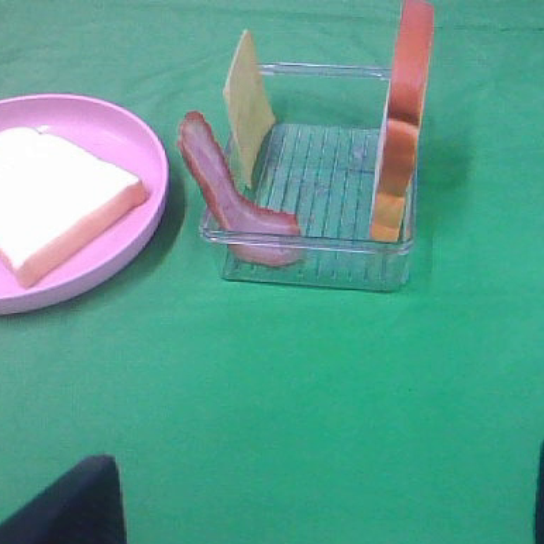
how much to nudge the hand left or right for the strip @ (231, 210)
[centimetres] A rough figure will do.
left 5cm
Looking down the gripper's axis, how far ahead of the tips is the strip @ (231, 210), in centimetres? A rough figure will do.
35cm
